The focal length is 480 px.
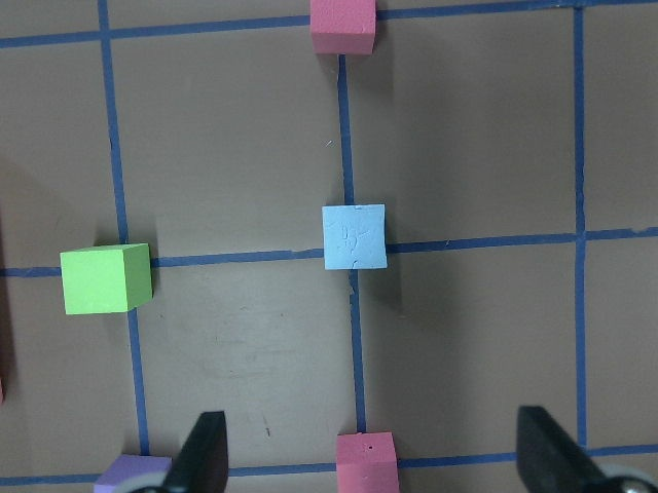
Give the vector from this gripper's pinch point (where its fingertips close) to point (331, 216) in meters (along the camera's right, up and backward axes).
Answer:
(-0.013, 0.087, -0.282)

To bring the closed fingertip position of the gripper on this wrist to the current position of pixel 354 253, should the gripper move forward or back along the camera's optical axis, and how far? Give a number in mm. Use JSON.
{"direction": "forward", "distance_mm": 282}

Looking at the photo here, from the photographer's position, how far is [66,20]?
48.5 centimetres

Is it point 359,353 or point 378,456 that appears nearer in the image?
point 378,456

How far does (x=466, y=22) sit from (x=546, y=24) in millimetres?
81

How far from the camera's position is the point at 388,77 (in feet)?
1.597

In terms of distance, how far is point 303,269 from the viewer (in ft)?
1.657

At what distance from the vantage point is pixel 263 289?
507 mm

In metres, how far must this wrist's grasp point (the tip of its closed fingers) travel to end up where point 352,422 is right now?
0.382

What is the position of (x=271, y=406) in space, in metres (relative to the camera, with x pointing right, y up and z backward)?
(-0.065, -0.172, -0.519)

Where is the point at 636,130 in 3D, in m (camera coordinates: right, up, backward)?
(0.314, 0.121, -0.489)

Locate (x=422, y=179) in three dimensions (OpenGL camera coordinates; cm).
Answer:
(9.4, 7.2, -49.6)

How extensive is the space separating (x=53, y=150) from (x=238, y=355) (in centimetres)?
28.9

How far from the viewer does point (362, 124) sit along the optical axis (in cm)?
49.1

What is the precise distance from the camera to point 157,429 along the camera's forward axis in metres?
0.522

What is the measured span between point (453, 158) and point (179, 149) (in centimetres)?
28.5

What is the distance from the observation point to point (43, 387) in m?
0.520

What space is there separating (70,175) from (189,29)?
196mm

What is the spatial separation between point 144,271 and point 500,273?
37.0 centimetres

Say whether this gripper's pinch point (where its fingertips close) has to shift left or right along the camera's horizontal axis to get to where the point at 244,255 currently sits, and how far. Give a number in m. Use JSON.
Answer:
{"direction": "left", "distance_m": 0.105}

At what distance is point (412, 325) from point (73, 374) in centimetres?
37.2

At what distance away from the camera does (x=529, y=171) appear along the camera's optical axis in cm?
49.4

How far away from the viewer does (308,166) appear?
0.496 meters

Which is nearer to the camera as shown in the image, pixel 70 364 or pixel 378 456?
pixel 378 456
